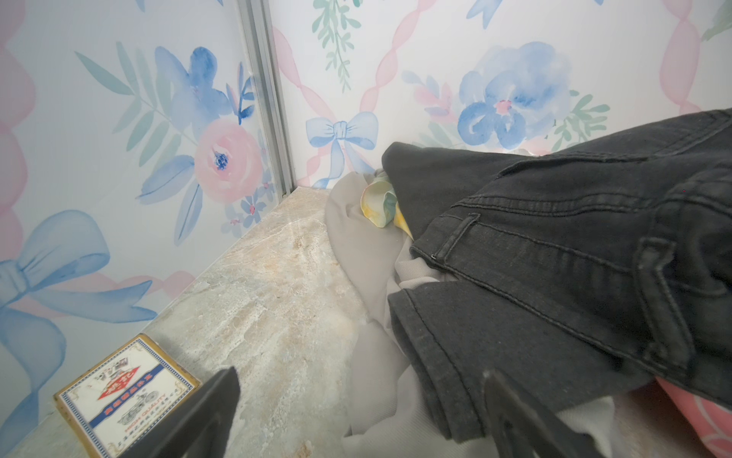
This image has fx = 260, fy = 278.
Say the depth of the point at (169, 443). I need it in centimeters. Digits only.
6.2
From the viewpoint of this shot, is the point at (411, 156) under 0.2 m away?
no
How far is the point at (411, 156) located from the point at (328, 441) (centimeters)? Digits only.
29.5
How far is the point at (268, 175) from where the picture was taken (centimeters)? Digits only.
51.1
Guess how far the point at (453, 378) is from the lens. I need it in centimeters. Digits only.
13.9
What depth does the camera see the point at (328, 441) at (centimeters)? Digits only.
17.3
